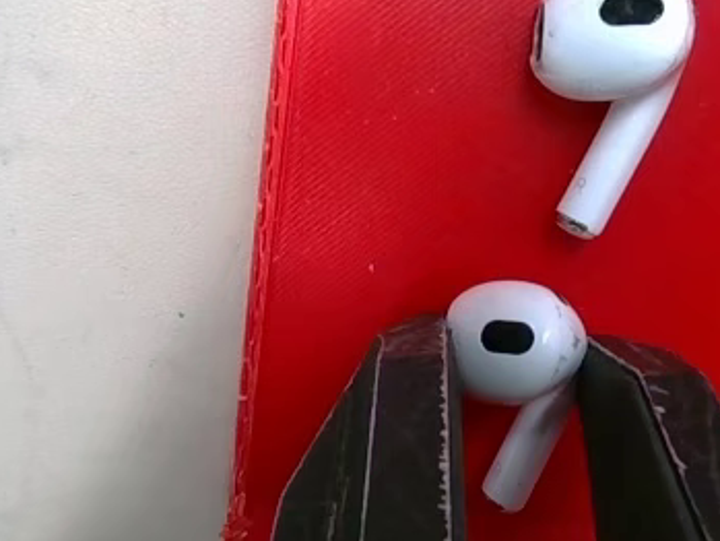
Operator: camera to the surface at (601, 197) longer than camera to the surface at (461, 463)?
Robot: Yes
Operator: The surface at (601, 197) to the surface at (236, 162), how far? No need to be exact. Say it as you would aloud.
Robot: Forty-four millimetres
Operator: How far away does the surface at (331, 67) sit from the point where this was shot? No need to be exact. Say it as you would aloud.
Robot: Ninety-five millimetres
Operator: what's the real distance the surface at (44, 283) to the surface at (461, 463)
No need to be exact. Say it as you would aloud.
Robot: Sixty millimetres
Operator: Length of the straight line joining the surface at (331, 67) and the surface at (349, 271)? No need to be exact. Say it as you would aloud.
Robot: Twenty-four millimetres
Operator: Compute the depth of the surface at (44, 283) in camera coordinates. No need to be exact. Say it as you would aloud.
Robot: One hundred four millimetres
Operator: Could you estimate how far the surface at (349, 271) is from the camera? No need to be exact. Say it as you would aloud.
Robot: One hundred two millimetres
